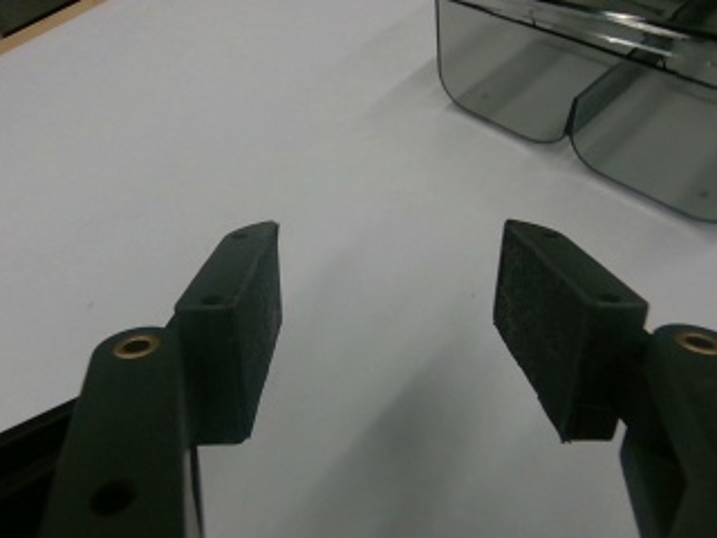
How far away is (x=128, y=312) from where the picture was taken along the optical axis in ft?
0.549

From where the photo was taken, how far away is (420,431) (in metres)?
0.130

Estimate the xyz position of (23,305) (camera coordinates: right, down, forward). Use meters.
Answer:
(-0.122, 0.013, 0.176)

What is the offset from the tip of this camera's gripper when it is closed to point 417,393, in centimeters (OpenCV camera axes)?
(1.2, 3.9, 2.9)

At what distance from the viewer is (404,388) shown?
0.138 m

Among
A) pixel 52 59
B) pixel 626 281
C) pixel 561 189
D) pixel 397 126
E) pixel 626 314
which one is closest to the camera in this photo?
pixel 626 314

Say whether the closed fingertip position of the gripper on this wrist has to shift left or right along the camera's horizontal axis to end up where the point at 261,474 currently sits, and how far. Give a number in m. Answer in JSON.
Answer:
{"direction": "left", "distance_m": 0.031}

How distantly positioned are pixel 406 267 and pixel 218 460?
81 millimetres

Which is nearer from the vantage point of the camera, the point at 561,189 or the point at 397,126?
the point at 561,189

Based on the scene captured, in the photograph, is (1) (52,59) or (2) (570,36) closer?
(2) (570,36)

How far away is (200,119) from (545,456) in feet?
0.657

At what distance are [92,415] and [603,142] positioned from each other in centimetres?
18.0

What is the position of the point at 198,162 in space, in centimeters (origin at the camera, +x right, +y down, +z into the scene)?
(-6.9, -4.6, 21.0)

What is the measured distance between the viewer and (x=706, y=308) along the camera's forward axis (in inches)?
5.49

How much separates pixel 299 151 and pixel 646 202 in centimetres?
13.3

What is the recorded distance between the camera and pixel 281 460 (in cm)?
13.1

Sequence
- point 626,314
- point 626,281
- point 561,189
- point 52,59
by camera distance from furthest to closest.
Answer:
point 52,59, point 561,189, point 626,281, point 626,314

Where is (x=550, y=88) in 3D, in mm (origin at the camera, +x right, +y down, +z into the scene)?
(71, -66, 178)

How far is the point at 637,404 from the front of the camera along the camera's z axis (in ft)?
0.244

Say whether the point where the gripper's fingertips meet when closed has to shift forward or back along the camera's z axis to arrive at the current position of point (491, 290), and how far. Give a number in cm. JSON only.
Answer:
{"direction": "forward", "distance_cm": 4.5}

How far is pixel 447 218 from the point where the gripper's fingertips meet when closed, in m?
0.071

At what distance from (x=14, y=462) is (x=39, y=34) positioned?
345 mm

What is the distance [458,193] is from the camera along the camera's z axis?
0.587ft

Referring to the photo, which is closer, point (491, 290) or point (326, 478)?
point (326, 478)

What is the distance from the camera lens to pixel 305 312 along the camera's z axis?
0.157m

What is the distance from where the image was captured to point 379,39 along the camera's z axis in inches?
9.85

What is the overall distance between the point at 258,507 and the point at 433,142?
0.145 metres
